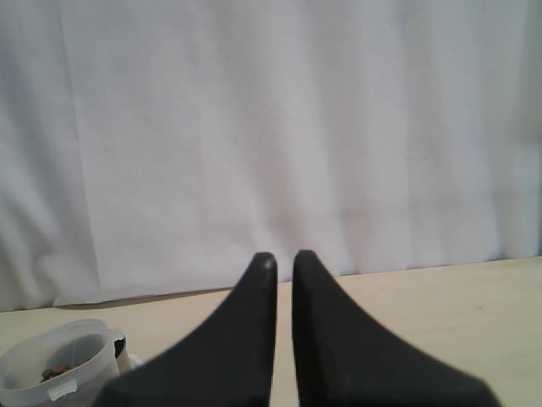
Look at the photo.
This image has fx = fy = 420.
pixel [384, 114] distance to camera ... 0.64 m
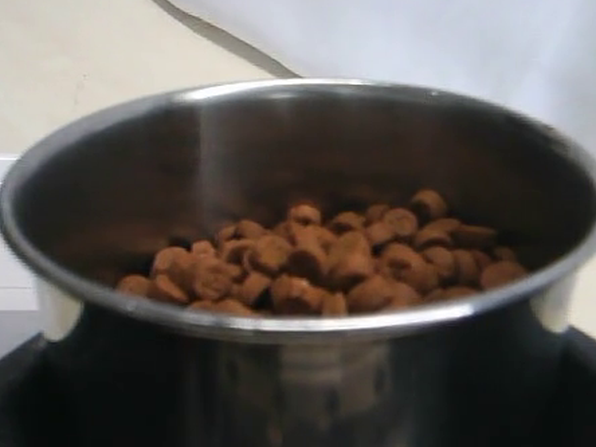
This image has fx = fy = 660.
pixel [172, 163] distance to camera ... 0.14 m
